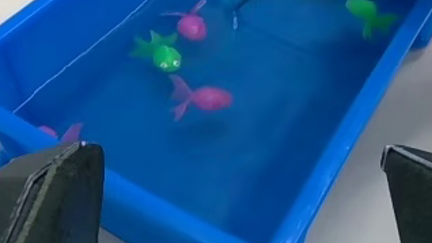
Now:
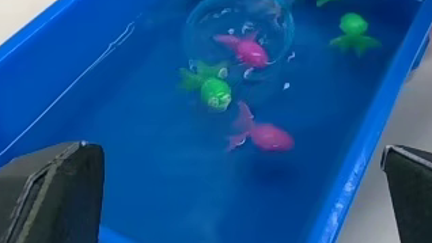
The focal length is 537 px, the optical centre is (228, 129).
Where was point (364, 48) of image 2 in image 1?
[374, 25]
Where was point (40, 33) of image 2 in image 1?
out of view
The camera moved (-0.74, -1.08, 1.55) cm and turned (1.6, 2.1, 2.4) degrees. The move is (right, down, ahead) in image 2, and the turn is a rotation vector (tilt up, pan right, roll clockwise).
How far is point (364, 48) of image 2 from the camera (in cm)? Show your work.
Same point in image 1: (374, 25)
Lens distortion: small
Without the rotation = (374, 25) rotated by (-1.6, -2.1, -2.4) degrees = (348, 36)
Disparity in x = 348 - 364 = -16 px
Pixels from centre = 348 - 228 = 120 px
Depth = (focal length * move right - pixels from centre * move ahead) / disparity = (537 * (-0.74) - 120 * 1.55) / (-16) = (-397.38 - 186) / (-16) = -583.38 / (-16) = 36.5 cm
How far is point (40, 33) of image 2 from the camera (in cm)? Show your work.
Same point in image 1: out of view, so can't triangulate
Depth by eye ≈ 28.6 cm
